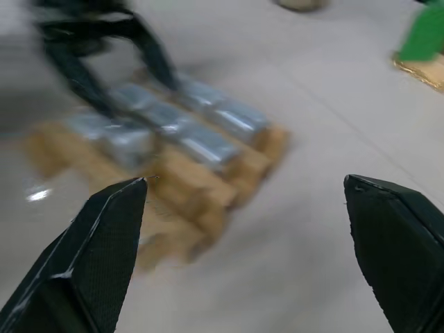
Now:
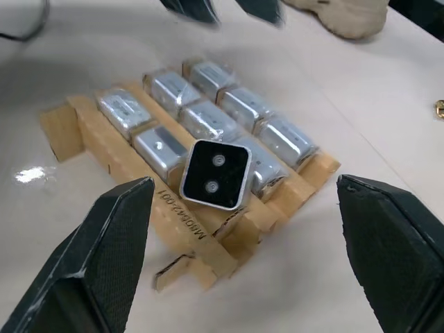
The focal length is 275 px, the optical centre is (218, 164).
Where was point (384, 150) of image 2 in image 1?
[342, 111]
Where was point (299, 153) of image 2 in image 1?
[252, 131]
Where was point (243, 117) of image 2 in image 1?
[198, 109]
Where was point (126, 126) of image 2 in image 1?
[95, 138]
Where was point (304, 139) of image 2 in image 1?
[255, 116]
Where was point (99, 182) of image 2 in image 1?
[83, 192]
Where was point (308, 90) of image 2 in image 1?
[265, 70]
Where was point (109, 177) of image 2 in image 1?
[91, 186]
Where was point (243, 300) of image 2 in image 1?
[222, 267]
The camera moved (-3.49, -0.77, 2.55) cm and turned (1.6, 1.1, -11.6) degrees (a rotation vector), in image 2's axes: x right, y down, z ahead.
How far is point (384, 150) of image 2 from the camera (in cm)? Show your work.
Same point in image 1: (342, 111)
Lens distortion: small
With the camera's turn undone = (342, 111) rotated by (-1.6, -1.1, 11.6) degrees = (343, 144)
Shift in x = 343 - 384 = -41 px
Pixels from centre = 343 - 218 = 125 px
Depth = (focal length * move right - pixels from centre * move ahead) / shift = (275 * (-3.49) - 125 * 2.55) / (-41) = (-959.75 - 318.75) / (-41) = -1278.5 / (-41) = 31.2 cm
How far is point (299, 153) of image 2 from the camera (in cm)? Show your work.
Same point in image 1: (252, 131)
Lens distortion: small
With the camera's turn undone = (252, 131) rotated by (-1.6, -1.1, 11.6) degrees = (252, 146)
Shift in x = 252 - 299 = -47 px
Pixels from centre = 252 - 218 = 34 px
Depth = (focal length * move right - pixels from centre * move ahead) / shift = (275 * (-3.49) - 34 * 2.55) / (-47) = (-959.75 - 86.7) / (-47) = -1046.45 / (-47) = 22.3 cm
